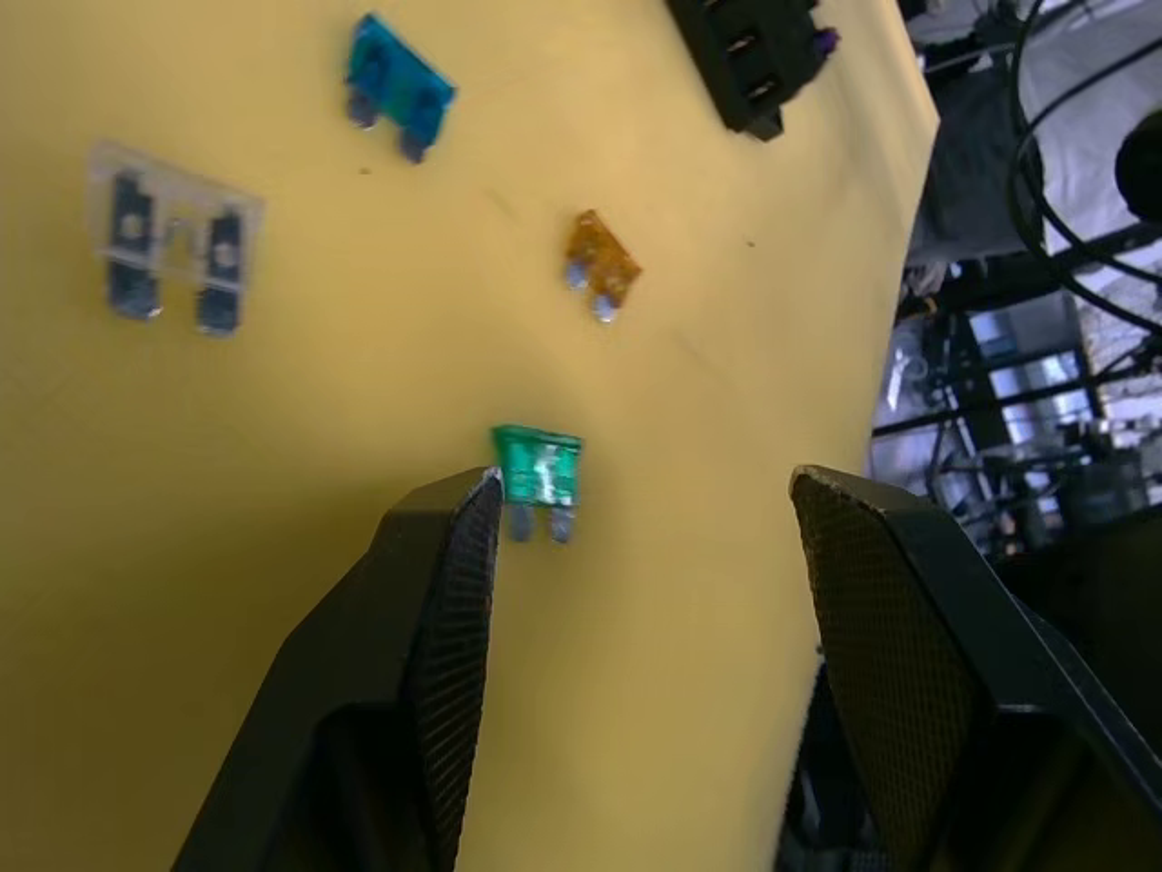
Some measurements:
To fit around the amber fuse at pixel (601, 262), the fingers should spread 18 mm.
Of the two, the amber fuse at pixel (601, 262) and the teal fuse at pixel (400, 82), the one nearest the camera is the teal fuse.
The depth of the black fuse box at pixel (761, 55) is 221 mm.
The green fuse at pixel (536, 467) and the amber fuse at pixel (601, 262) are 54 mm apart.
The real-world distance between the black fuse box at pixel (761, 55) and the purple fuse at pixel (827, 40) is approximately 29 mm.
